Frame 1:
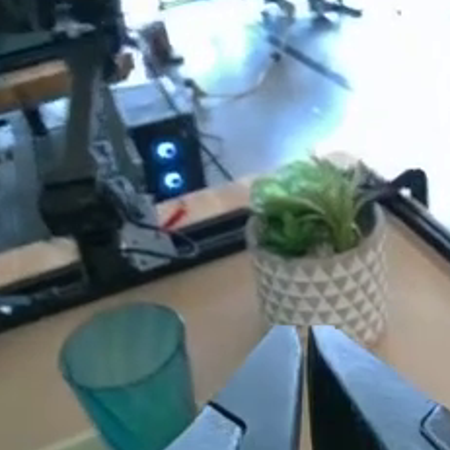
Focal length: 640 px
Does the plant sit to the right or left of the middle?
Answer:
Right.
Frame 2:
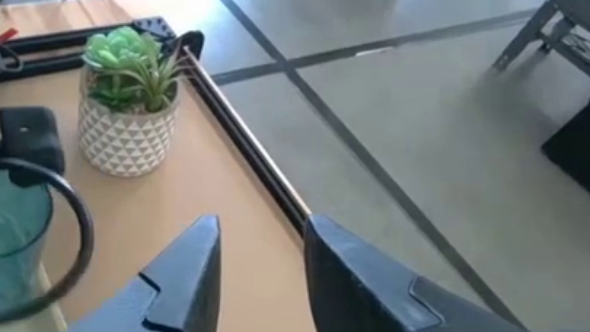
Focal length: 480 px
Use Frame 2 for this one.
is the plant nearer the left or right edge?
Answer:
Left.
